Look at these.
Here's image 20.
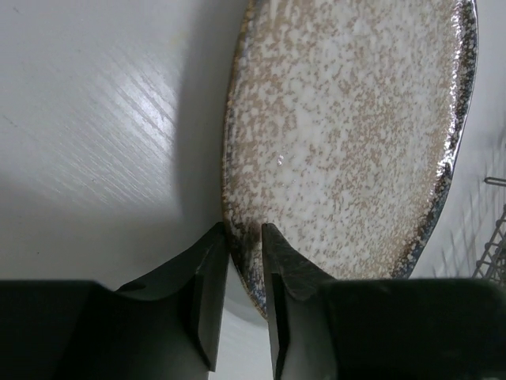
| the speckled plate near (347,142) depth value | 19.0 cm |
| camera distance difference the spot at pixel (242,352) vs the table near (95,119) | 7.8 cm |
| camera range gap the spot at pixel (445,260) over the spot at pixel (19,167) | 32.5 cm |
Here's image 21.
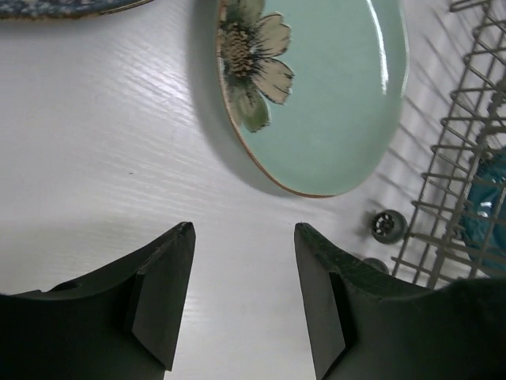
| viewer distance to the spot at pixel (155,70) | 17.7 cm |
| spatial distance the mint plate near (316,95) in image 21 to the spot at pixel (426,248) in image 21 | 25.5 cm |
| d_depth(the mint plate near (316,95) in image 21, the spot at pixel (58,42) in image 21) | 9.4 cm |
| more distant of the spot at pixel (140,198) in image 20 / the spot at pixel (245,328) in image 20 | the spot at pixel (245,328) in image 20 |
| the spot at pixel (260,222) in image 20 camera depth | 15.6 cm |
